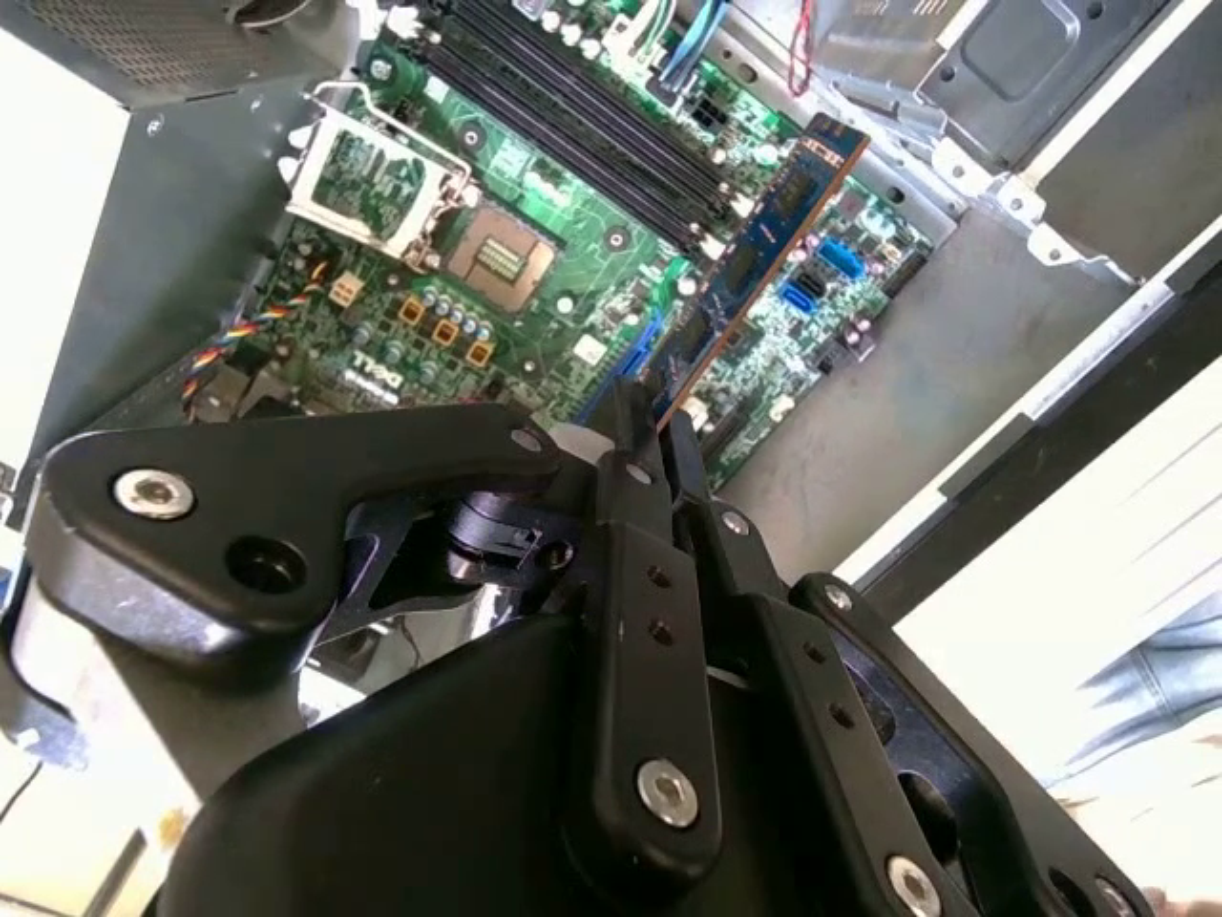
depth to the processor chip located at (x=503, y=258):
13.6 in
estimated width of the processor chip located at (x=503, y=258):
1.6 in
